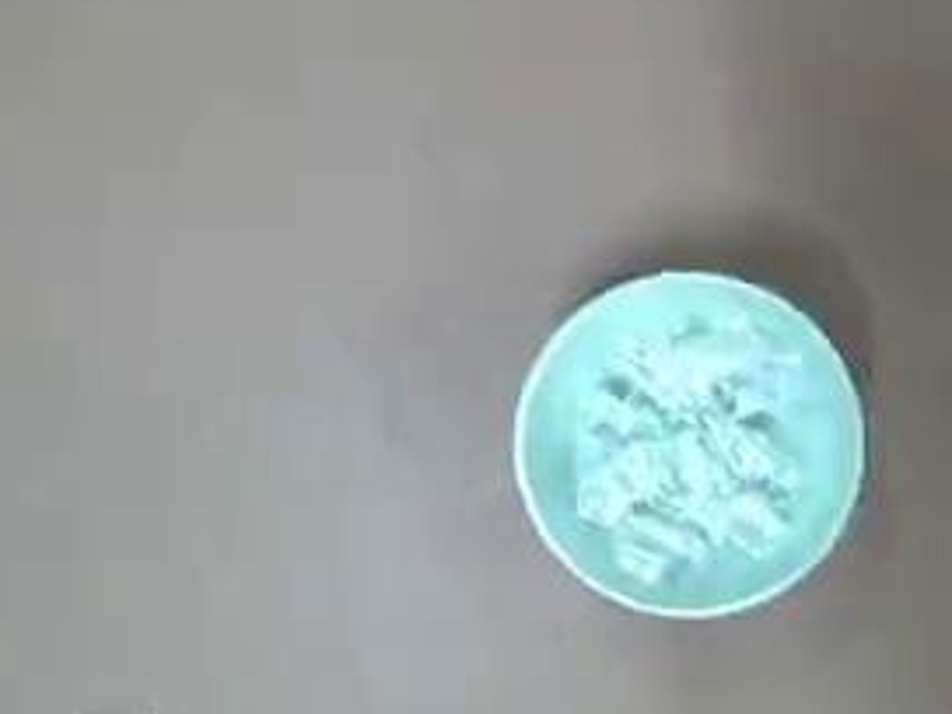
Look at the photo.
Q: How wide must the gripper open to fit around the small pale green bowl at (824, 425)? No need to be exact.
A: Best guess: 5 inches.
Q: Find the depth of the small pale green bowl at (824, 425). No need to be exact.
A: Estimated at 22 inches.
